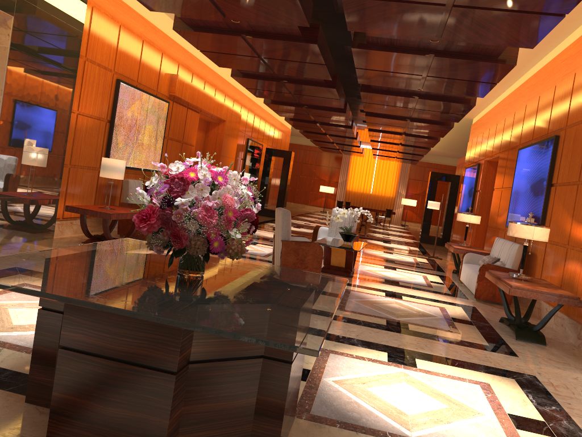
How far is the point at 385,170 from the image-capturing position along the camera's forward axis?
28925mm

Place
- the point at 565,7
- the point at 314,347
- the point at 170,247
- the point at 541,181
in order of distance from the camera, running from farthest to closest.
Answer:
the point at 541,181 > the point at 565,7 > the point at 170,247 > the point at 314,347

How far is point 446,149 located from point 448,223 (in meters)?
8.65

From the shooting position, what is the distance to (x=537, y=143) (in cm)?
801

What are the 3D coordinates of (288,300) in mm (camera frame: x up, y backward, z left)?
(-492, -2424, 12)

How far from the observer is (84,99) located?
7.57 m

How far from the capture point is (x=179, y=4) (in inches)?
244

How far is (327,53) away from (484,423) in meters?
6.23

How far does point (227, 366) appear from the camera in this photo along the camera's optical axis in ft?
7.32

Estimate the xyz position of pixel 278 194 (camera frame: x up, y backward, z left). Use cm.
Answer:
(15, -1832, 44)

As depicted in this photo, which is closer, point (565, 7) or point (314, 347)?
point (314, 347)

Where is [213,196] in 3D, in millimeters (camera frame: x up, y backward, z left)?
(11, -2485, 383)

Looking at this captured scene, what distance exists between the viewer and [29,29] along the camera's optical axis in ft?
20.2

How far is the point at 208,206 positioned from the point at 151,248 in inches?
15.2

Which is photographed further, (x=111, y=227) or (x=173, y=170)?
(x=111, y=227)

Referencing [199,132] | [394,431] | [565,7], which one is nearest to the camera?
[394,431]

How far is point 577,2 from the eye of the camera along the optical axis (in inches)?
176

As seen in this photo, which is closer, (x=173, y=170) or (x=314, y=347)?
(x=314, y=347)

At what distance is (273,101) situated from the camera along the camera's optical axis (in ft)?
42.8

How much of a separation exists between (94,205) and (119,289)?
585 cm

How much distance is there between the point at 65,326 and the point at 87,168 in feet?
20.9

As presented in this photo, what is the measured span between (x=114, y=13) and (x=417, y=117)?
271 inches

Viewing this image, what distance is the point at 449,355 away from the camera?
4.54 metres
